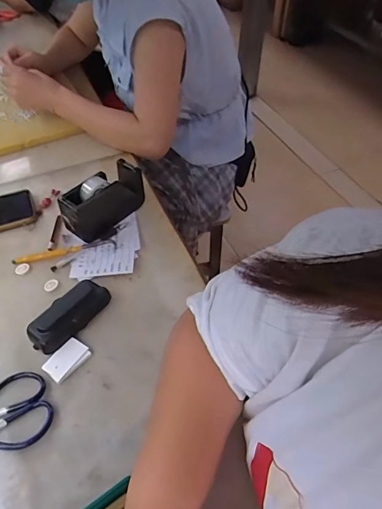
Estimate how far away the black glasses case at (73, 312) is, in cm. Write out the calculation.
Edges: (35, 349), (105, 287)
Physical span ≈ 12.1 cm
Span in the image = √((105 - 35)² + (349 - 287)²) = 94 px
Focal length ≈ 400 px
Depth = focal length × physical span / span in the image = 400 × 12.1 / 94 = 51.5 cm
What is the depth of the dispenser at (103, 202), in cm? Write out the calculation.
Edges: (64, 225), (142, 177)
Physical span ≈ 14.2 cm
Span in the image = √((142 - 64)² + (225 - 177)²) = 92 px
Depth = focal length × physical span / span in the image = 400 × 14.2 / 92 = 61.7 cm
